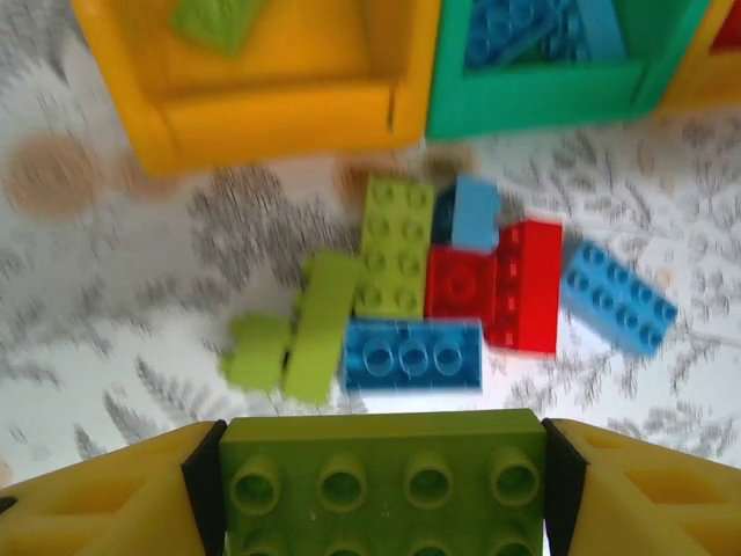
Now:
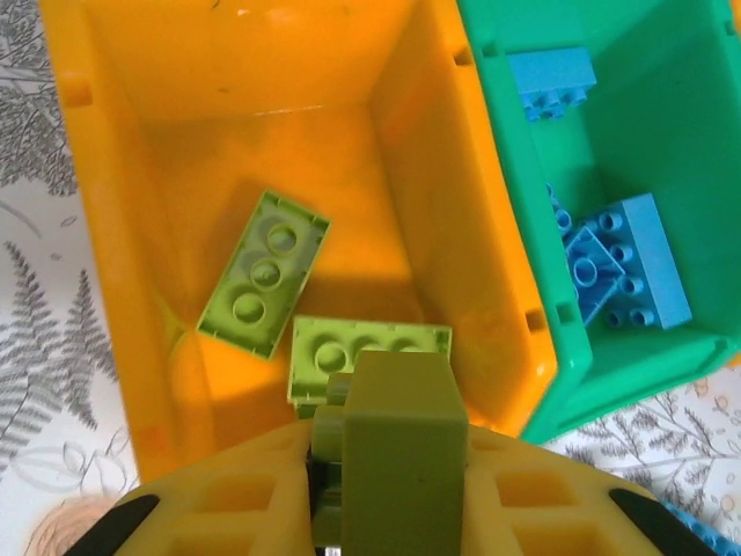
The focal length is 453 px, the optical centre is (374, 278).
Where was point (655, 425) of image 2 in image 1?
[592, 192]
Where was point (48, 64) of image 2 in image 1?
out of view
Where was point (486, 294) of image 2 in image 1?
out of view
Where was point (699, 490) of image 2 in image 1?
[633, 261]
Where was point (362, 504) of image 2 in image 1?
moved
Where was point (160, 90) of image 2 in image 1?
out of view
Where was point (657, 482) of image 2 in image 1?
[588, 243]
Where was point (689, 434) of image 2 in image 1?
[628, 208]
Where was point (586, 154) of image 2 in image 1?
out of view
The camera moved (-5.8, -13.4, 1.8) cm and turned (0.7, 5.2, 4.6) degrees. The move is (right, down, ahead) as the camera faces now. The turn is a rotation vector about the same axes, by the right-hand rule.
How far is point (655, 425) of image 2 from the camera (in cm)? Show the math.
Same point in image 1: (592, 192)
Lens distortion: small
Corrected for the turn = (592, 192) rotated by (-0.7, -5.2, -4.6) degrees = (536, 186)
Parallax in y = 186 - 425 = -239 px
Pixels from centre = 186 - 278 = -92 px
Depth = (focal length × move down - pixels from centre × move ahead) / parallax = (453 × (-13.4) - (-92) × 1.8) / (-239) = (-6070.2 - (-165.6)) / (-239) = -5904.6 / (-239) = 24.7 cm
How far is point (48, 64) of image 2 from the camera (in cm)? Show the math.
Same point in image 1: out of view, so can't triangulate
Depth ≈ 18.4 cm
